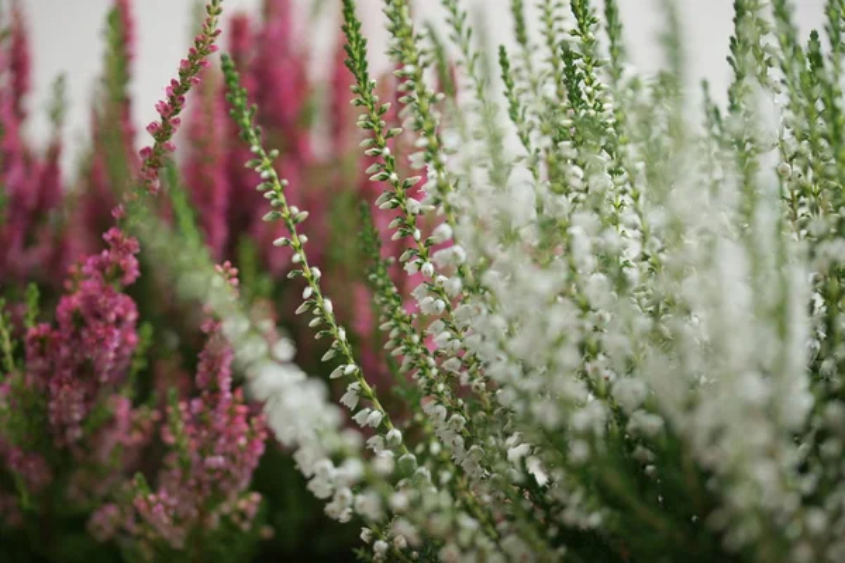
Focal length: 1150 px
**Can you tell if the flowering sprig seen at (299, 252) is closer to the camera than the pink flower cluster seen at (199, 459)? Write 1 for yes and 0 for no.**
1

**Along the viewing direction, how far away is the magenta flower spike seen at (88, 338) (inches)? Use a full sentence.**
The estimated depth of the magenta flower spike seen at (88, 338) from the camera is 12.6 inches.

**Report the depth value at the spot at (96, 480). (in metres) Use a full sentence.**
The camera sees the spot at (96, 480) at a depth of 0.358 metres.

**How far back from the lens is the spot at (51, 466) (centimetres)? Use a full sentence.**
Along the camera's viewing axis, the spot at (51, 466) is 34.6 centimetres out.

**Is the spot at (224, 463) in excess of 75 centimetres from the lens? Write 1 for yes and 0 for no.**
0

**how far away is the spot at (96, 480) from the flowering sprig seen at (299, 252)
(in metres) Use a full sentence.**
Measured in 3D, the distance from the flowering sprig seen at (299, 252) to the spot at (96, 480) is 0.139 metres.

